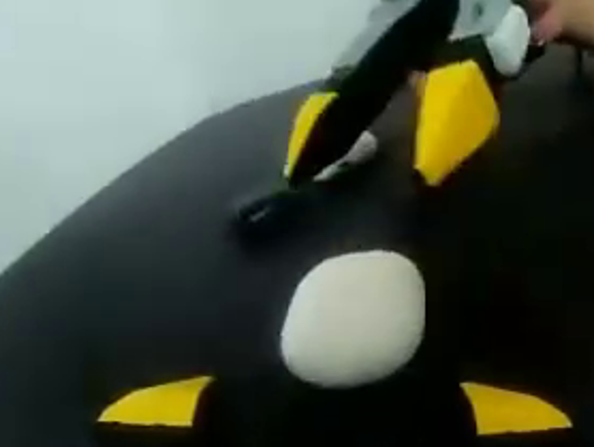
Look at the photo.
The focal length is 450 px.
[request] How far away from the viewer does point (330, 294) sit? Reply in plain English.
[reply] The picture puts point (330, 294) at a depth of 142mm.
[request] How far away from the viewer does point (204, 22) sit? Reply in plain English.
[reply] The picture puts point (204, 22) at a depth of 758mm.
[request] How far away from the viewer does point (537, 78) sit? Reply in plain English.
[reply] The picture puts point (537, 78) at a depth of 347mm.
[request] How far away from the viewer does point (394, 302) sit? Reply in plain English.
[reply] The picture puts point (394, 302) at a depth of 137mm.
[request] How far away from the viewer does point (357, 326) sit? Reply in plain English.
[reply] The picture puts point (357, 326) at a depth of 134mm.
